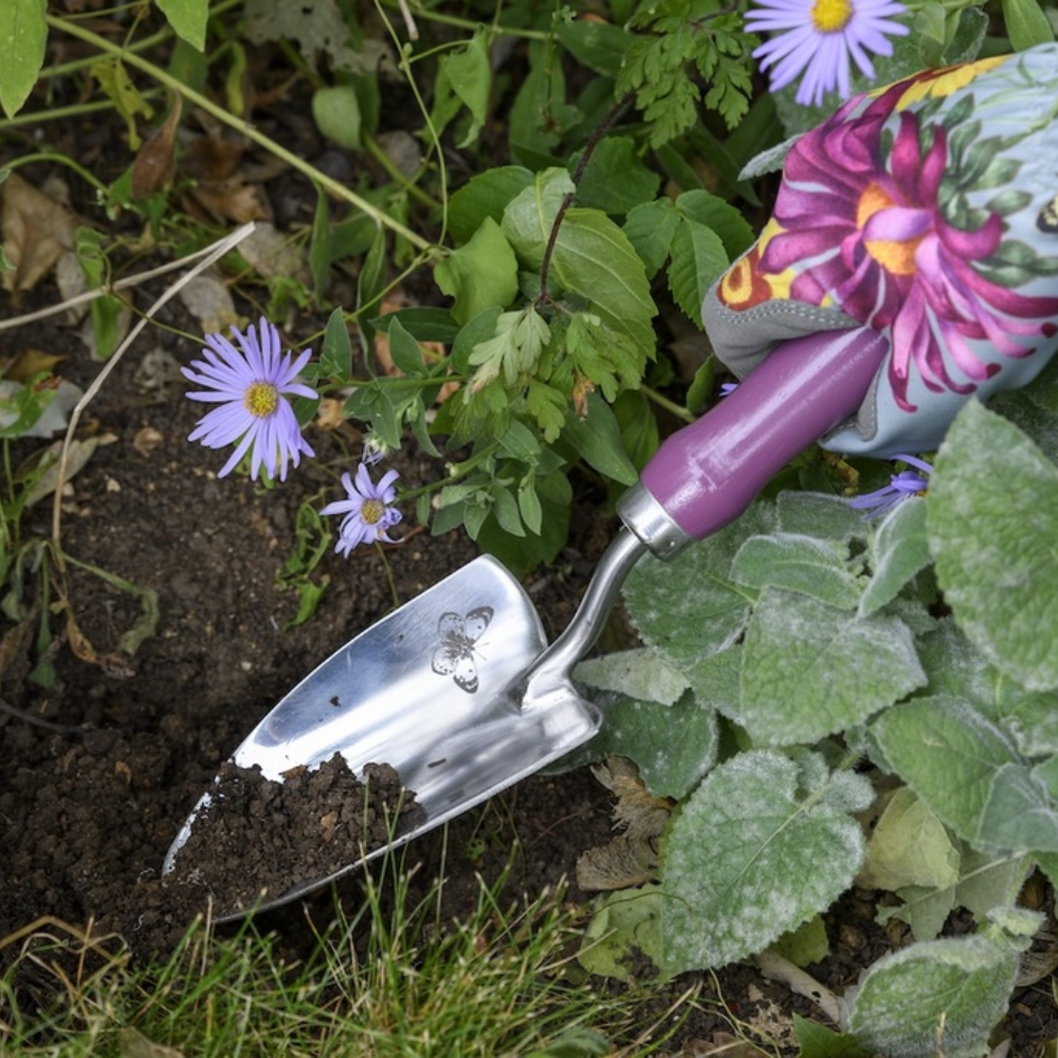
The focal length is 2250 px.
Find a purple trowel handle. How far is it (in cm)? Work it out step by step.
Position in the image: (760, 429)
Edges: (637, 532), (876, 331)
Size in the image = √((876 − 637)² + (532 − 331)²) = 312 px
True size ≈ 8.5 cm
Distance from the camera = focal length × true size ÷ size in the image = 2250 × 8.5 ÷ 312 = 61.3 cm
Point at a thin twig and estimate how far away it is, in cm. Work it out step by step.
Position in the image: (115, 358)
Edges: (55, 558), (252, 221)
Size in the image = √((252 − 55)² + (558 − 221)²) = 390 px
True size ≈ 12.0 cm
Distance from the camera = focal length × true size ÷ size in the image = 2250 × 12.0 ÷ 390 = 69.2 cm
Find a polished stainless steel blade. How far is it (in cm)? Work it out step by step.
Position in the image: (423, 708)
Edges: (166, 857), (544, 648)
Size in the image = √((544 − 166)² + (857 − 648)²) = 432 px
True size ≈ 13.2 cm
Distance from the camera = focal length × true size ÷ size in the image = 2250 × 13.2 ÷ 432 = 68.8 cm
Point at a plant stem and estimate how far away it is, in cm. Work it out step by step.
Position in the image: (238, 126)
Edges: (51, 15), (432, 247)
Size in the image = √((432 − 51)² + (247 − 15)²) = 446 px
True size ≈ 14.1 cm
Distance from the camera = focal length × true size ÷ size in the image = 2250 × 14.1 ÷ 446 = 71.1 cm
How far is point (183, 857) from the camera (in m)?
0.666
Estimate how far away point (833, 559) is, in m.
0.644
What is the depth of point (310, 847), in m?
0.665
